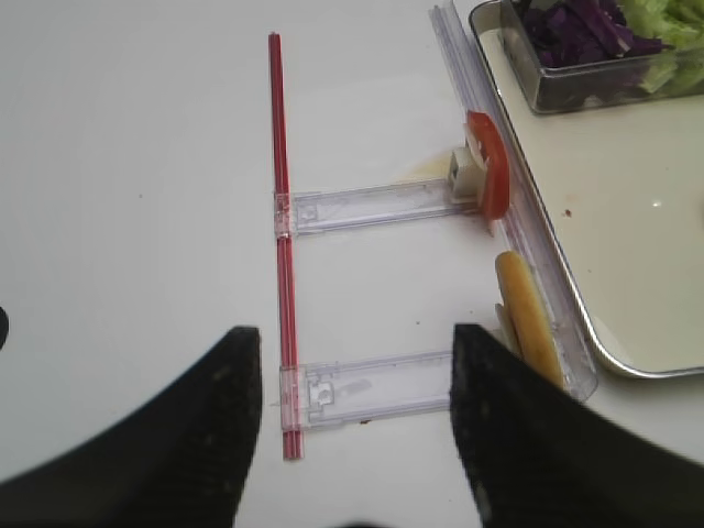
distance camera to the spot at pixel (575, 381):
319mm
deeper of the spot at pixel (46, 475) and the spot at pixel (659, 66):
the spot at pixel (659, 66)
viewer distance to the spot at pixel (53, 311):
380mm
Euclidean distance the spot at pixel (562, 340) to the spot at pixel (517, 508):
277mm
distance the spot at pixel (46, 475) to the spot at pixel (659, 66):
483mm
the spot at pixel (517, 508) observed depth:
80mm
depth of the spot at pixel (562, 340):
335mm
